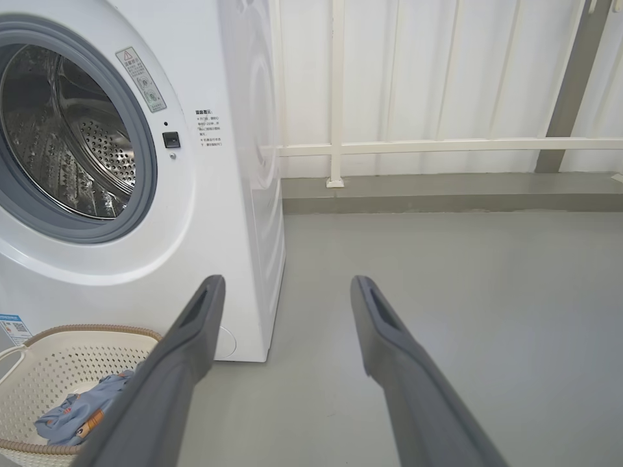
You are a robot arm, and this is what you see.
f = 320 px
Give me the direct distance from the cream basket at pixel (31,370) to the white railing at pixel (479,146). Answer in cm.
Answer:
142.7
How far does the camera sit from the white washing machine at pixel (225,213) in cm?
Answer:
45.5
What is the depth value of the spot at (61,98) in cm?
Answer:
60.9
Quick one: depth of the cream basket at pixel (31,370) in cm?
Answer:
51.3
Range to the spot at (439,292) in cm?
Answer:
83.7
